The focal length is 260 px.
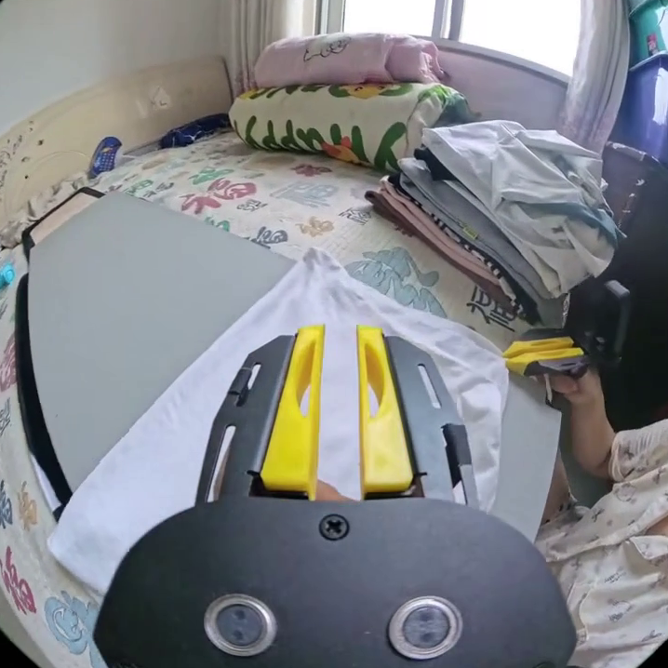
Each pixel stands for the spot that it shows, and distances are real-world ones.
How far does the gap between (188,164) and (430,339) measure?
1881mm

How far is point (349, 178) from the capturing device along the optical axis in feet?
3.67

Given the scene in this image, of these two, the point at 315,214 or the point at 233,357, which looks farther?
the point at 315,214

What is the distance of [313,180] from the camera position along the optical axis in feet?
3.58

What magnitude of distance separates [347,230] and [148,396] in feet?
2.35

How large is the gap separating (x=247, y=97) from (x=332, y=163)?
0.98 m

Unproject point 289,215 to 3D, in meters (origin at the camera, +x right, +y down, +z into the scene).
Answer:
(-0.157, -0.415, 0.853)

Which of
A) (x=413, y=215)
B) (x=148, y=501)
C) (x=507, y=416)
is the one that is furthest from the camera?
(x=413, y=215)

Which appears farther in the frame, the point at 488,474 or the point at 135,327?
the point at 135,327

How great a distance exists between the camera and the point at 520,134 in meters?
0.52

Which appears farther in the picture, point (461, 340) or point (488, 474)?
point (461, 340)

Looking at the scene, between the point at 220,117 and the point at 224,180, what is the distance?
199.0cm

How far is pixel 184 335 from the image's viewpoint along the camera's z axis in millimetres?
517

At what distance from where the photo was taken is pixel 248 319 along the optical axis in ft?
1.78

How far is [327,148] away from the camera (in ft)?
4.12

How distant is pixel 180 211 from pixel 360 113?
967 millimetres

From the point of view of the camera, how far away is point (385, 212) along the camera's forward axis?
85.5 cm

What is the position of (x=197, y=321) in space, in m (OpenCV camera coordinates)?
(-0.306, -0.026, 0.541)

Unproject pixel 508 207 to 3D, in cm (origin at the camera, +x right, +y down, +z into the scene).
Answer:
(43.3, -30.9, 51.3)

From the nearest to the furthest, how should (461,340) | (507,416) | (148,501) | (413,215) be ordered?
(148,501), (507,416), (461,340), (413,215)

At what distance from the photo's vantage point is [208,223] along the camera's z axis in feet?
2.67

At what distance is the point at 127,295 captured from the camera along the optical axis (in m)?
0.59

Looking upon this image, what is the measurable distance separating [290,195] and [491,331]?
88.6 centimetres
